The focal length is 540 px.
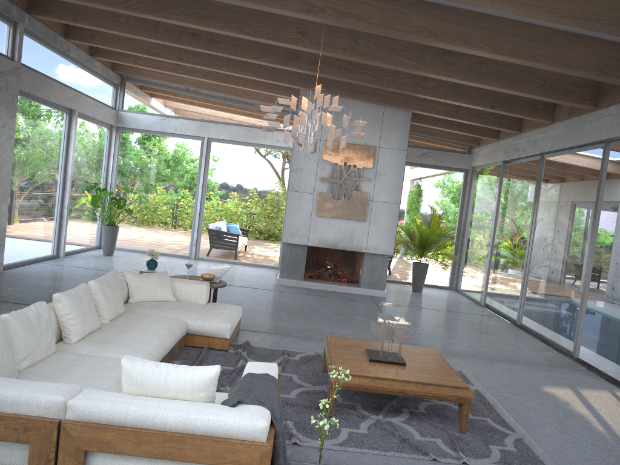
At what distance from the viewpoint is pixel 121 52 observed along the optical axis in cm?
996

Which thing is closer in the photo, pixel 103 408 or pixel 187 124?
pixel 103 408

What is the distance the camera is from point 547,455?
3.76 meters

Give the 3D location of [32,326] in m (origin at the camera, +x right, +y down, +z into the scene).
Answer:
(-1.77, 0.60, 3.42)

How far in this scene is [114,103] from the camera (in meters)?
11.5

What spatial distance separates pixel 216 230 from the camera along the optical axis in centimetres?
1184

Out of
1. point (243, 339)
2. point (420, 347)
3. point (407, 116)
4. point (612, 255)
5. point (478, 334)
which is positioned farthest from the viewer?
point (612, 255)

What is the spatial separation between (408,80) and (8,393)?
6.69 metres

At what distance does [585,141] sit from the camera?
6897mm

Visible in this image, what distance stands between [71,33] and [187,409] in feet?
27.1

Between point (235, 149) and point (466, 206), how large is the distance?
17.1 feet

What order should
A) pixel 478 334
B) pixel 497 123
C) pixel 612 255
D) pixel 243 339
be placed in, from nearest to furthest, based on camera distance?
1. pixel 243 339
2. pixel 478 334
3. pixel 497 123
4. pixel 612 255

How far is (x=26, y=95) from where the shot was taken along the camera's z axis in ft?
26.5

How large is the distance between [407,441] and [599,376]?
3.60 m

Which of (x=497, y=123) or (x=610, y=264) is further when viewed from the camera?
(x=610, y=264)

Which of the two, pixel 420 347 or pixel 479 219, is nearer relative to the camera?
pixel 420 347

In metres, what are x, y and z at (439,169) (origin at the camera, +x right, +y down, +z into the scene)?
(2.84, -1.38, 11.80)

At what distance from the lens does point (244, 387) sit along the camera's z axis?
9.41 ft

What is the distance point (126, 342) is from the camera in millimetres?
4129

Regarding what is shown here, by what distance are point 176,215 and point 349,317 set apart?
5.69 m

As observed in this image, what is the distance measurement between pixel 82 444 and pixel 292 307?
5.39 metres

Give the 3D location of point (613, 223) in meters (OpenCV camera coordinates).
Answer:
(7.71, -0.24, 13.67)

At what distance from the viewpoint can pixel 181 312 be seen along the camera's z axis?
5.36 m
